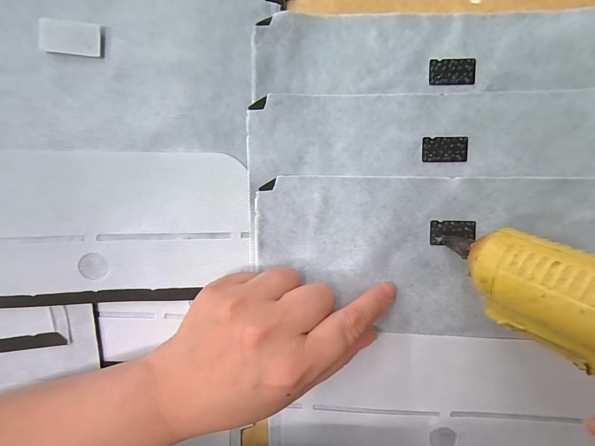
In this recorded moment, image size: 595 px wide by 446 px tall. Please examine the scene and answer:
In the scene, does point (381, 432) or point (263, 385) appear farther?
point (381, 432)

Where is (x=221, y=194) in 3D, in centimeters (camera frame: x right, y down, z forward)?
(-5.0, -1.9, 20.6)

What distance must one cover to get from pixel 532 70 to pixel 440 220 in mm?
111

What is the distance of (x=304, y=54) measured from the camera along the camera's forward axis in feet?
0.67

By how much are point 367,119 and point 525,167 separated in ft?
0.35

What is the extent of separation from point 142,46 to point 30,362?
220mm

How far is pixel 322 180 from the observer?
207 mm

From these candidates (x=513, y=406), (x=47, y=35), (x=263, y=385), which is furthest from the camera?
(x=513, y=406)

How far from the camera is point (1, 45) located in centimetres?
18.2

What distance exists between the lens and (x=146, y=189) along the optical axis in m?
0.20

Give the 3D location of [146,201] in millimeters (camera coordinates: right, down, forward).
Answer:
(-99, -14, 204)

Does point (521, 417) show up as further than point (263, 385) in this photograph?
Yes

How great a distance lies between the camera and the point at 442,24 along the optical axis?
199mm

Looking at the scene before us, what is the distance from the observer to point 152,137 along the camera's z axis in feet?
0.66

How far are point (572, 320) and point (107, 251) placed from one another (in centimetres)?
25.3

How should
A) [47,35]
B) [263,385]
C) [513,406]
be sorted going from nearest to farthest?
1. [263,385]
2. [47,35]
3. [513,406]

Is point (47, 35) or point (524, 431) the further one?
point (524, 431)

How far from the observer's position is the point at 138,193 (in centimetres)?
20.3

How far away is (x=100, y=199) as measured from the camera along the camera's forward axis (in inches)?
7.97

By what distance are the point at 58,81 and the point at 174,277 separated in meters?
0.14

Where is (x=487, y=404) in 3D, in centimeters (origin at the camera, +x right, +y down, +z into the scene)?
(12.6, 12.1, 20.7)

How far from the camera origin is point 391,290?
0.659ft

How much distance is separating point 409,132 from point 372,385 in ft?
0.56
